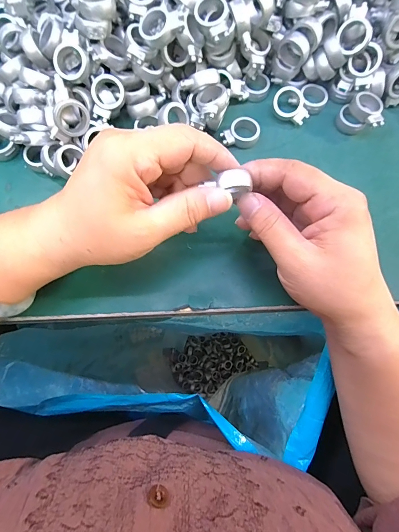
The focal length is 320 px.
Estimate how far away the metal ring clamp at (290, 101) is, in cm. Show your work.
Opposite edges: (292, 86), (292, 123)
True size: about 3.3 cm
Size in pixels = 123 - 86 = 37 px
Distance = focal length * true size / size in pixels = 320 * 3.3 / 37 = 28.5 cm
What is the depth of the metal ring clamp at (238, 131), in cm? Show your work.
Opposite edges: (219, 133), (260, 133)
True size: about 3.6 cm
Size in pixels = 260 - 219 = 41 px
Distance = focal length * true size / size in pixels = 320 * 3.6 / 41 = 28.1 cm
